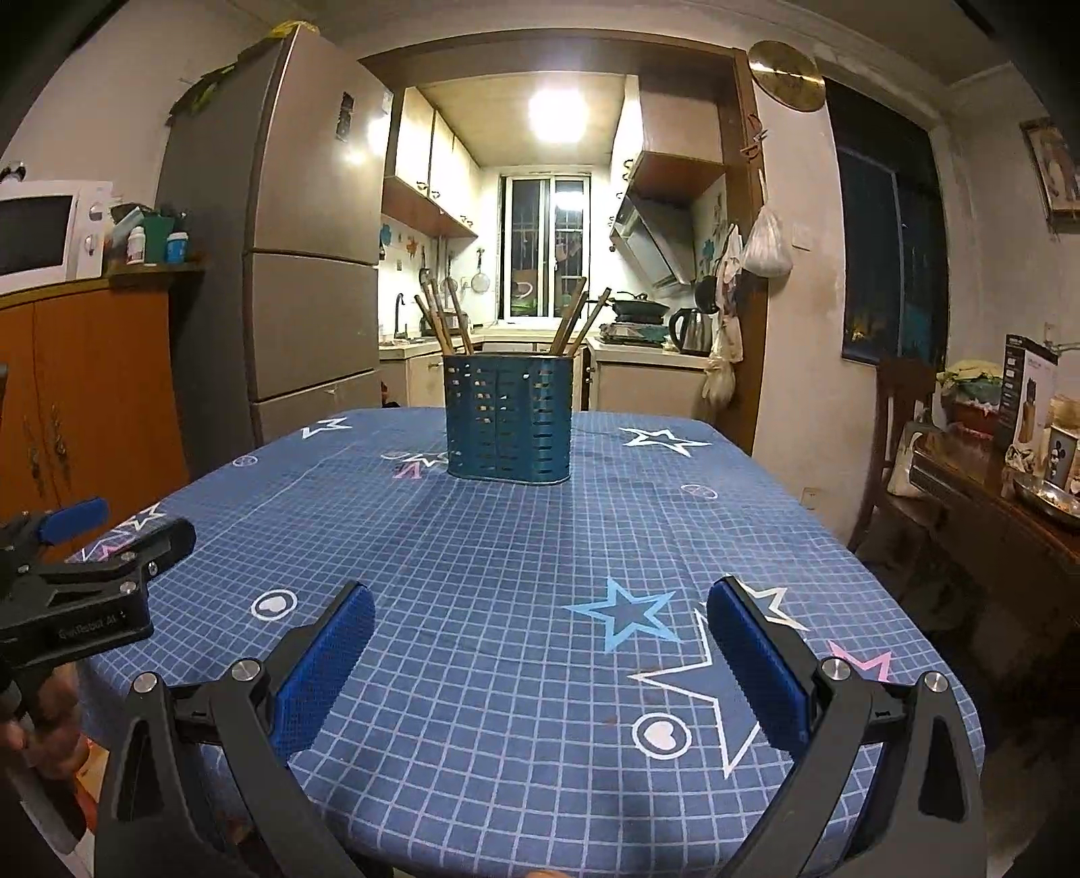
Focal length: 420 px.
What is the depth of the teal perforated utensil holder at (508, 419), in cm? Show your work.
Physical size ≈ 14.5 cm
Opposite edges: (445, 419), (571, 419)
Apparent size = 571 − 445 = 126 px
Distance from the camera = focal length × physical size / apparent size = 420 × 14.5 / 126 = 48.3 cm
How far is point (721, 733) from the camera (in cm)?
15.5
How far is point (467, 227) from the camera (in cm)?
283.7
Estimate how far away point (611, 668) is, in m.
0.21
